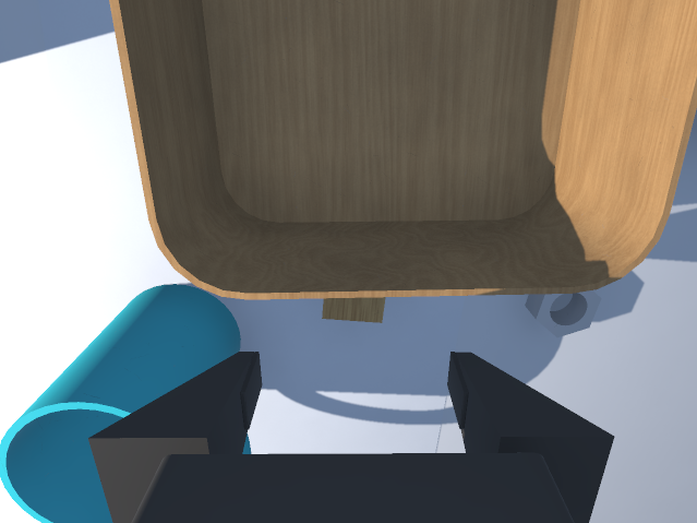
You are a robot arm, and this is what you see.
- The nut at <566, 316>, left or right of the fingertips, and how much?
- 12.1 centimetres right
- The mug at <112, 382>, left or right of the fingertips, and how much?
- 9.1 centimetres left
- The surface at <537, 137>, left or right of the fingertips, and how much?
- 9.2 centimetres right
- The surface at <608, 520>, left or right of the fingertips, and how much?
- 18.5 centimetres right
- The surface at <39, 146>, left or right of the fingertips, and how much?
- 15.4 centimetres left
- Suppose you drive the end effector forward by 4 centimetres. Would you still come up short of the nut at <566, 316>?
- yep
